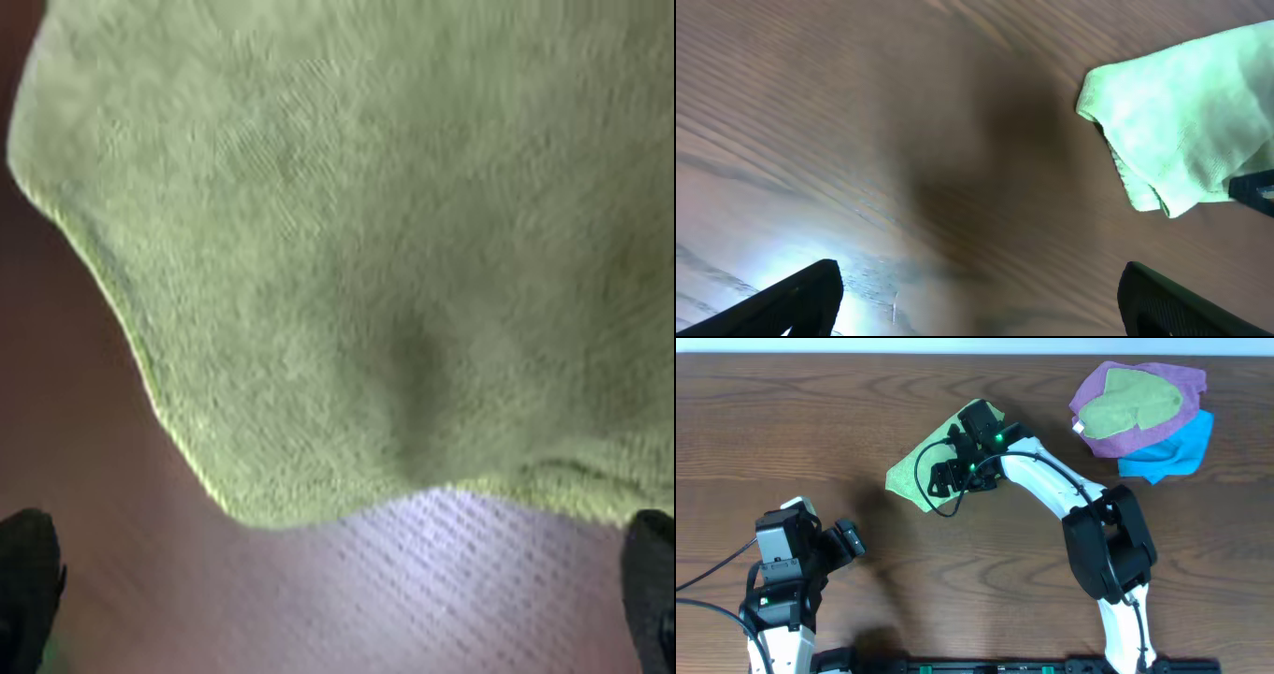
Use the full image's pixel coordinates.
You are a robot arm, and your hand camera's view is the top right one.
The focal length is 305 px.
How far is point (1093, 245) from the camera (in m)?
0.259
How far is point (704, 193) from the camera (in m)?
0.195
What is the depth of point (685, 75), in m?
0.201
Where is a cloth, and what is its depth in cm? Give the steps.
Pixel: (1190, 111)
Edges: (1169, 48), (1214, 201)
Size in the image = sqrt((1214 - 1169)^2 + (201 - 48)^2) = 159 px
Real size ≈ 15.3 cm
Distance = focal length * real size / size in the image = 305 * 15.3 / 159 = 29.3 cm
